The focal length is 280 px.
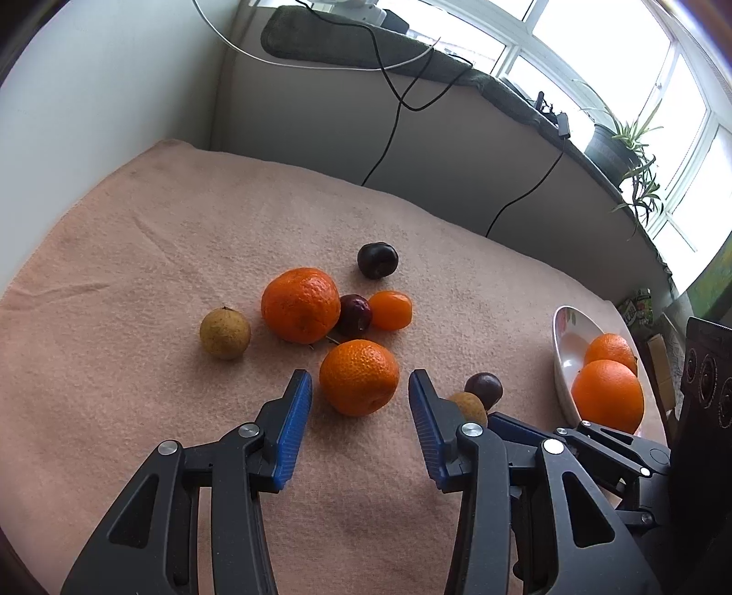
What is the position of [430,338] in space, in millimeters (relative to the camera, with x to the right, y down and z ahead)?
(47, 23, 185)

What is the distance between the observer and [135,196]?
0.538ft

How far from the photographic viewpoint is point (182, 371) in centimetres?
11.3

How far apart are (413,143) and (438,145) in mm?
38

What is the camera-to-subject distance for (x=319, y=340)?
0.508 ft

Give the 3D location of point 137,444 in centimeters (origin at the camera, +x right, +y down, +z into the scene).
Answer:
(-9.7, 6.1, 8.2)

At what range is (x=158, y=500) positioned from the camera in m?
0.043

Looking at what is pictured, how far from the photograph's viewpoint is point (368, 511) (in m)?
0.102

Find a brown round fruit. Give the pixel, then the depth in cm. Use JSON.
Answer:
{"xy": [225, 333], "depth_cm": 11.4}

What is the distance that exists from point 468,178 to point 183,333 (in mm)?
435

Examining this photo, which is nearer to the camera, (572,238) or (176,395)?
(176,395)

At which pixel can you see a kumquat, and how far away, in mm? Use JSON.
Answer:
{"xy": [390, 310], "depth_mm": 166}

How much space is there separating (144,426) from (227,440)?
0.059 meters

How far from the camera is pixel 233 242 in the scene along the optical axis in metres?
0.175

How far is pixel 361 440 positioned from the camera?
0.125 meters

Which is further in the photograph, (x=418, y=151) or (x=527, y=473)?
(x=418, y=151)

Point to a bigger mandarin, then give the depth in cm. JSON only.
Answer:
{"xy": [300, 305], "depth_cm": 13.0}

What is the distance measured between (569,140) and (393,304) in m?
0.473

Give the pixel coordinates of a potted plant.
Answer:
(618, 147)

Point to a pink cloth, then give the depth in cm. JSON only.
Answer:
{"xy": [137, 412], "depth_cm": 9.0}

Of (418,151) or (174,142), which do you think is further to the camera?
(418,151)

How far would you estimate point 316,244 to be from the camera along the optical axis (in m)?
0.203
